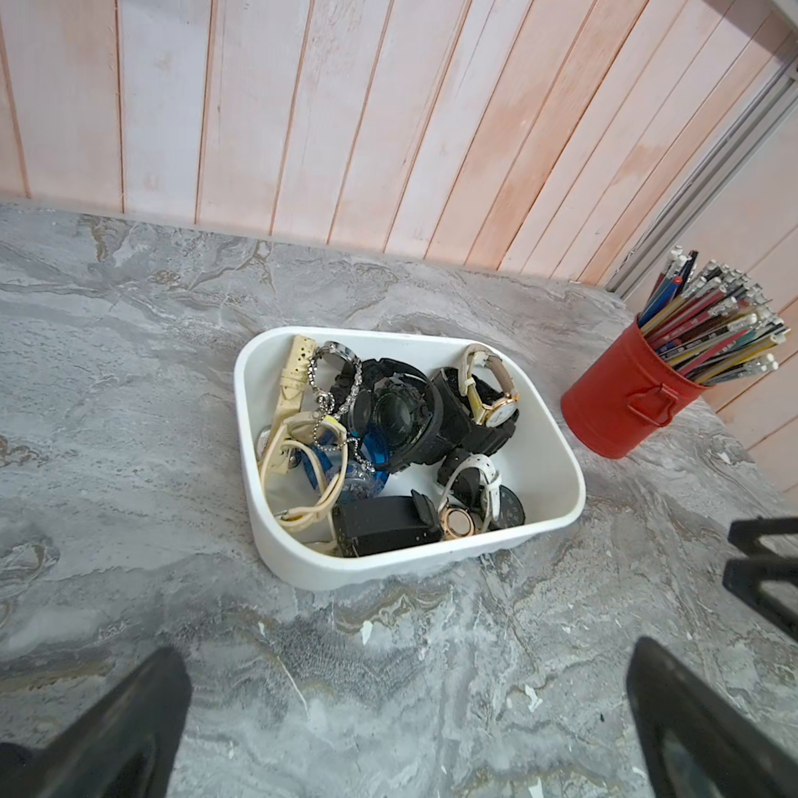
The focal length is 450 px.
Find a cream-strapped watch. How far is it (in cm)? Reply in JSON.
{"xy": [487, 413], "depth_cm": 33.7}
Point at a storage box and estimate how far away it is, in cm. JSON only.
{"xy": [535, 461], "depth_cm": 36.3}
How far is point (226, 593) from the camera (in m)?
0.252
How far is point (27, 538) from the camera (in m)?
0.230
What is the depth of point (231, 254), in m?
0.422
